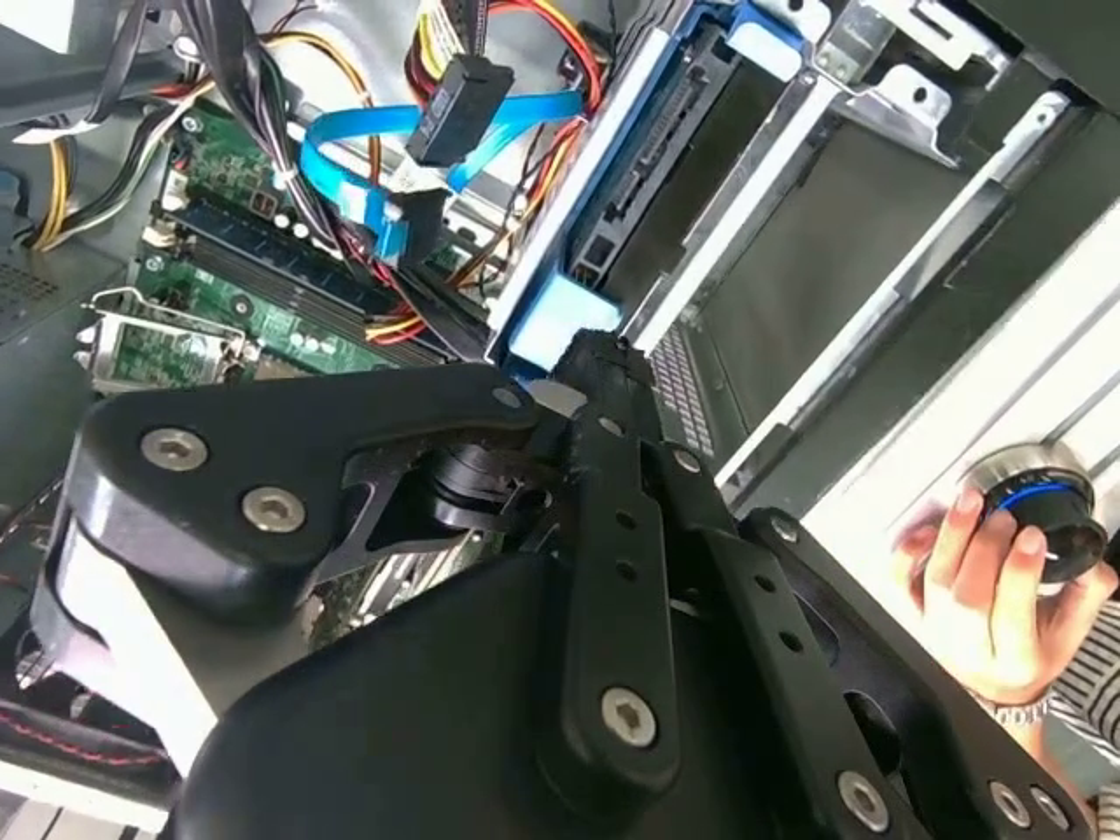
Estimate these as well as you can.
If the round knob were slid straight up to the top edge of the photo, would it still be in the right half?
yes
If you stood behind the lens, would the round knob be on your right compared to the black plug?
yes
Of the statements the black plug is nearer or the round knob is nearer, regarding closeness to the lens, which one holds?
the black plug is nearer
